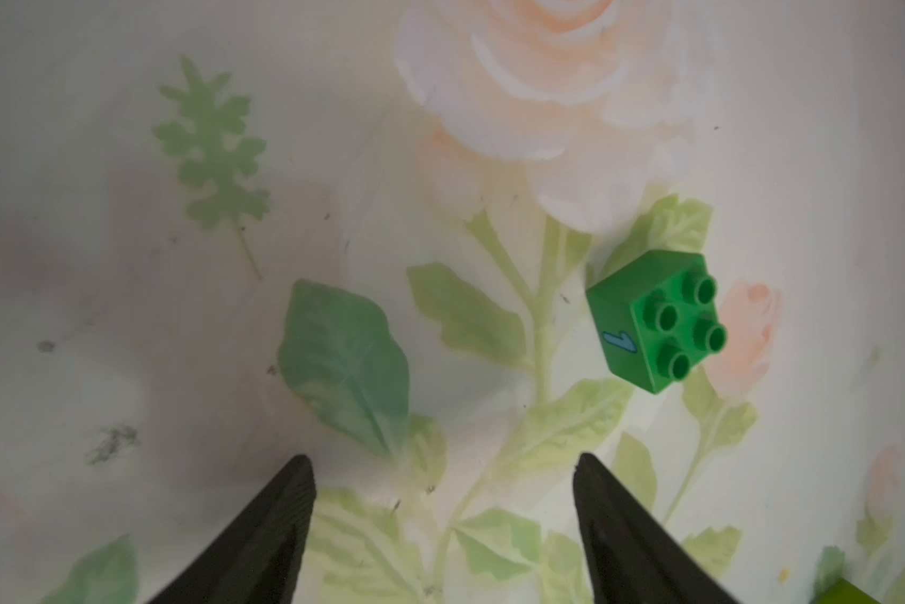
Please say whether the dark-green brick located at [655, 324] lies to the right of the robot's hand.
yes
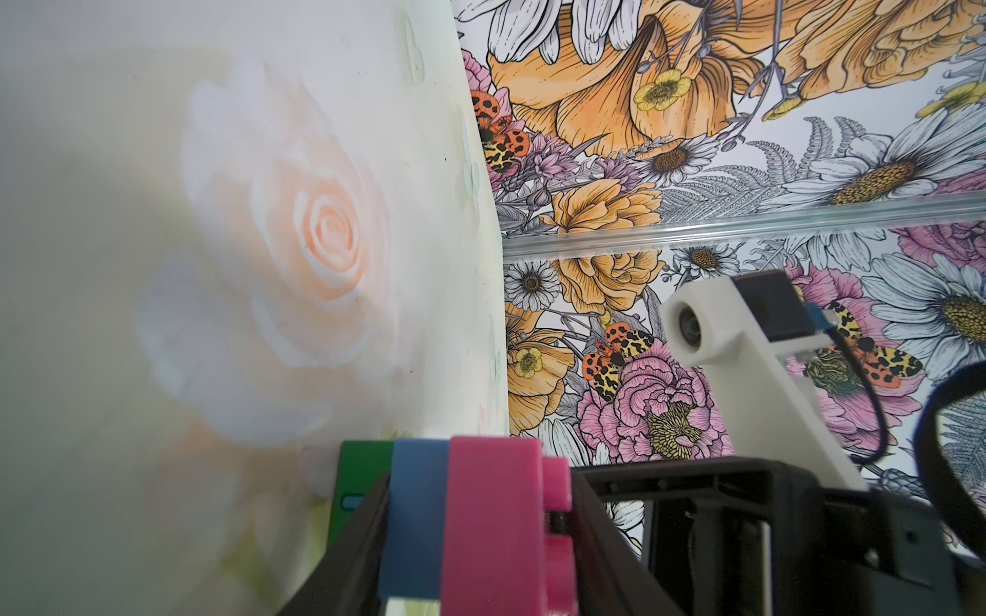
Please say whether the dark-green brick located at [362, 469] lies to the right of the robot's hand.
no
